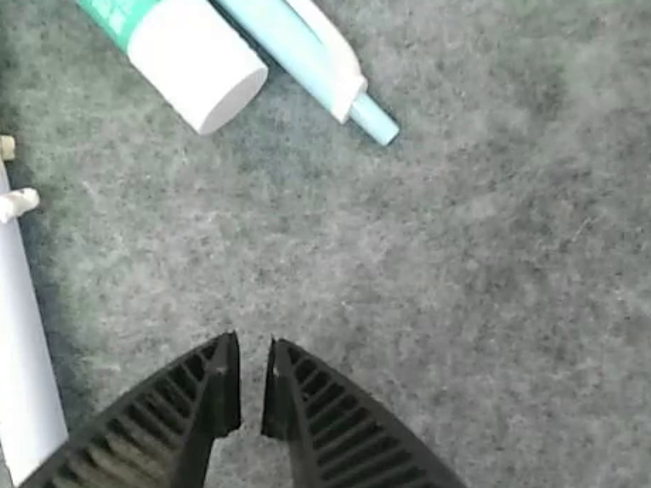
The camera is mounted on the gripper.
[INFO] depth reading for the point at (590, 157) (centimeters): 15.1
[INFO] the point at (10, 391) camera range (centimeters): 12.6
[INFO] the point at (442, 300) camera distance (centimeters): 14.4
[INFO] the point at (537, 293) distance to camera (centimeters): 14.6
[INFO] Euclidean distance the point at (590, 157) to the point at (471, 416) (centimeters): 6.5
[INFO] estimated depth of the point at (58, 50) (centimeters): 14.2
[INFO] the point at (471, 416) depth (from camera) (centimeters): 14.1
[INFO] the point at (181, 95)–the point at (58, 50) distance (centimeters): 3.6
